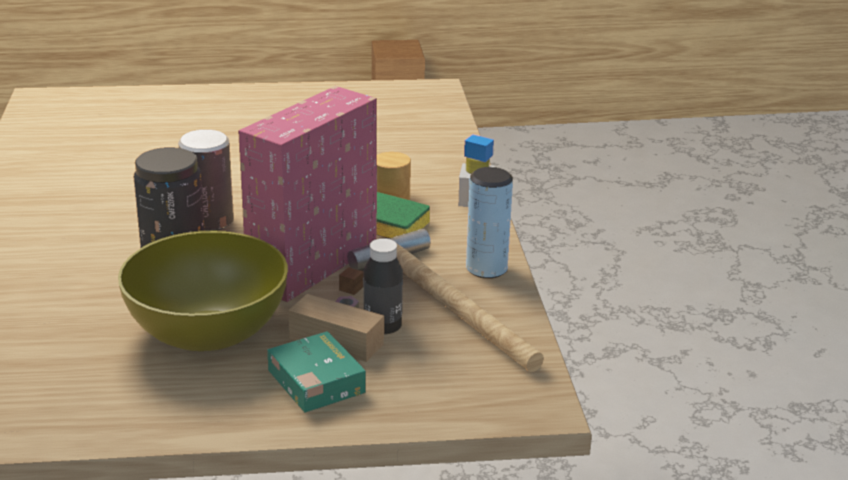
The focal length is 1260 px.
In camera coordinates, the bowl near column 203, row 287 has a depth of 1.51 m.
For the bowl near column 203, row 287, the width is 0.19 m.
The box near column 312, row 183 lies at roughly 1.49 m from the camera.
